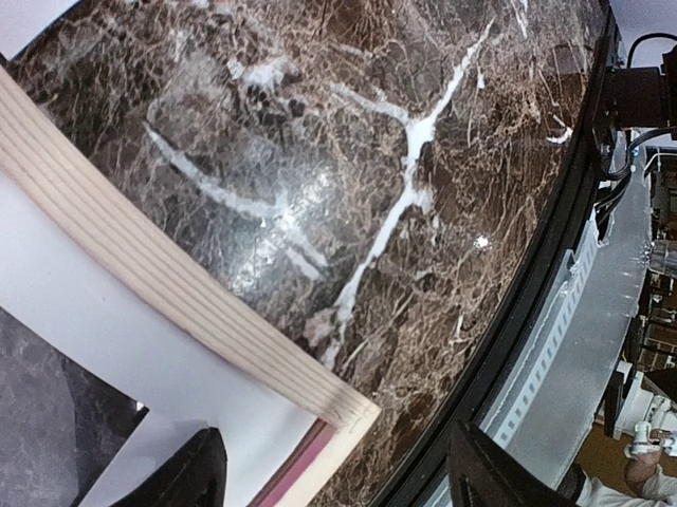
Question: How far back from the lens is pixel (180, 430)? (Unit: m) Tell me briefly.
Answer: In camera coordinates, pixel (180, 430) has a depth of 0.092 m.

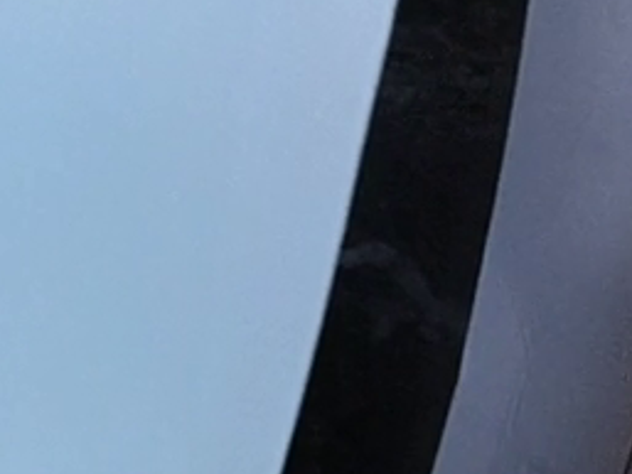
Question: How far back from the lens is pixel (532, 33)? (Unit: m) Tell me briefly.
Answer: In camera coordinates, pixel (532, 33) has a depth of 0.108 m.

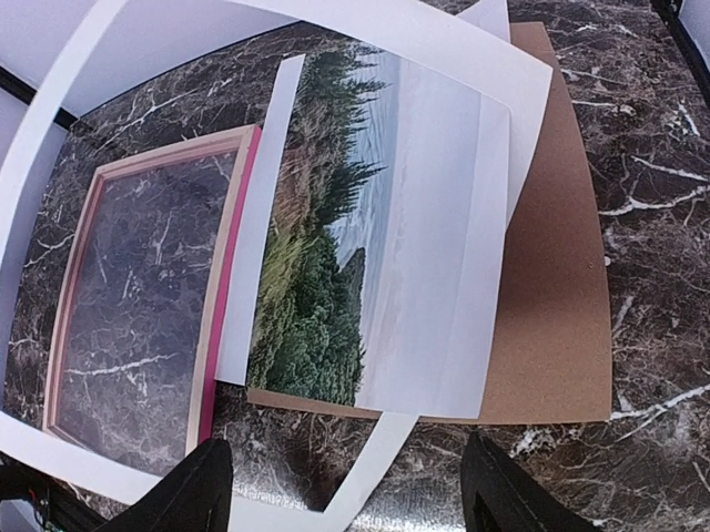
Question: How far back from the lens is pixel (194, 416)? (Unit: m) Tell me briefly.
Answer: In camera coordinates, pixel (194, 416) has a depth of 0.320 m.

